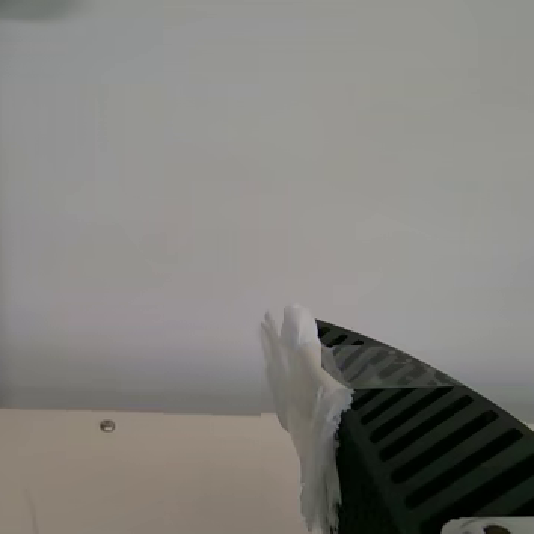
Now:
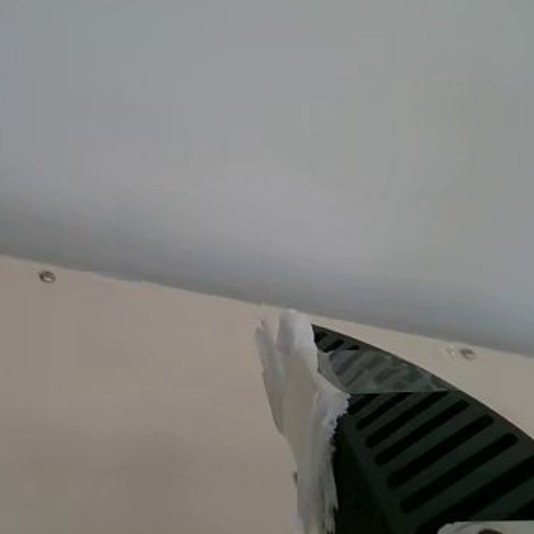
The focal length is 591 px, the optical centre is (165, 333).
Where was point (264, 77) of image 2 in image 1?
[293, 221]
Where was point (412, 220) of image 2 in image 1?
[470, 323]
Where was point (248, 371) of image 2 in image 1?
hidden
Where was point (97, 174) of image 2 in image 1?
[145, 330]
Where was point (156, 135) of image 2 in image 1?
[196, 288]
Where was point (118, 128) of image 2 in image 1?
[159, 288]
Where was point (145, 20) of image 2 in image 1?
[170, 193]
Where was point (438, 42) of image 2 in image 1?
[463, 160]
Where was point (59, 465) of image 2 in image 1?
out of view
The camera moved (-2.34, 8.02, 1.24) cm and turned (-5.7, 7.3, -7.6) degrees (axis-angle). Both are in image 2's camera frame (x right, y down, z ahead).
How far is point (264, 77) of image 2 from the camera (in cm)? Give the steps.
Same point in image 1: (293, 221)
Lens distortion: small
Without the rotation = (293, 221) rotated by (5.7, -7.3, 7.6) degrees = (236, 175)
Shift in y = 175 − 77 = 98 px
Pixels from centre = 175 − 333 = -158 px
Depth = (focal length × move down − pixels from centre × move ahead) ÷ shift = (591 × 8.02 − (-158) × 1.24) ÷ 98 = (4739.82 − (-195.92)) ÷ 98 = 4935.74 ÷ 98 = 50.4 cm
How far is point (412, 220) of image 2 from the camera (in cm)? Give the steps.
Same point in image 1: (470, 323)
Lens distortion: small
Without the rotation = (470, 323) rotated by (5.7, -7.3, 7.6) degrees = (384, 300)
Shift in y = 300 − 220 = 80 px
Pixels from centre = 300 − 333 = -33 px
Depth = (focal length × move down − pixels from centre × move ahead) ÷ shift = (591 × 8.02 − (-33) × 1.24) ÷ 80 = (4739.82 − (-40.92)) ÷ 80 = 4780.74 ÷ 80 = 59.8 cm
